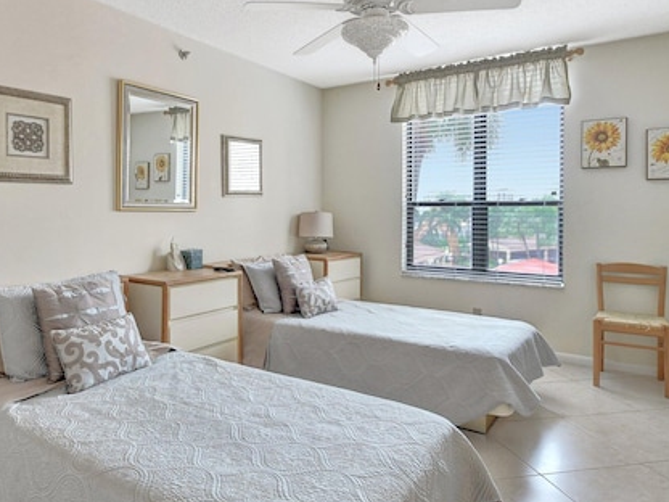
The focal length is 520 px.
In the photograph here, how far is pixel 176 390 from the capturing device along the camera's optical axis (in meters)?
2.30

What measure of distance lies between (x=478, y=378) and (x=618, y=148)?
232cm

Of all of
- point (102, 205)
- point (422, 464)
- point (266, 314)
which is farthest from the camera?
point (266, 314)

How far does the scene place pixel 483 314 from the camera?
4.80 meters

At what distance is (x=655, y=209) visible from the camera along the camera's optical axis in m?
4.14

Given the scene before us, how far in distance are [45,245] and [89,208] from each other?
0.37 meters

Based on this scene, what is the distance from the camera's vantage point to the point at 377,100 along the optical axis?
517 centimetres

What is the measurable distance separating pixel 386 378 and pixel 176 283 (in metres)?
1.42

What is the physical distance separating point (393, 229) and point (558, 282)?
1514mm

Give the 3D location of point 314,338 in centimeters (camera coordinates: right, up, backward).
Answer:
(-14, -58, -354)

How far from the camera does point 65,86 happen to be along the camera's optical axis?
117 inches

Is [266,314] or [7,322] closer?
[7,322]

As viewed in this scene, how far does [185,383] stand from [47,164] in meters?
1.56

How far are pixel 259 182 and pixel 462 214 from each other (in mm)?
1877

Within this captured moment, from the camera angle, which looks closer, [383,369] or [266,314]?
[383,369]

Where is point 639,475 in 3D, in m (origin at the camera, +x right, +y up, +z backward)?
(1.47, -1.09, -2.76)

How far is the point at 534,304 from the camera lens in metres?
4.59

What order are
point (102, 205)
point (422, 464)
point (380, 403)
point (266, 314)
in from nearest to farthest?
point (422, 464) → point (380, 403) → point (102, 205) → point (266, 314)

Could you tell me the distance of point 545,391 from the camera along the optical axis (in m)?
3.87

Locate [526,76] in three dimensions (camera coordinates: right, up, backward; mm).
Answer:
(1541, 1417, -4327)

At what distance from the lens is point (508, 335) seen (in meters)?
3.47

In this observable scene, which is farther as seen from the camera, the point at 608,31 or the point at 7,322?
the point at 608,31

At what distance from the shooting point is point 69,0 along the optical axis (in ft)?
9.63
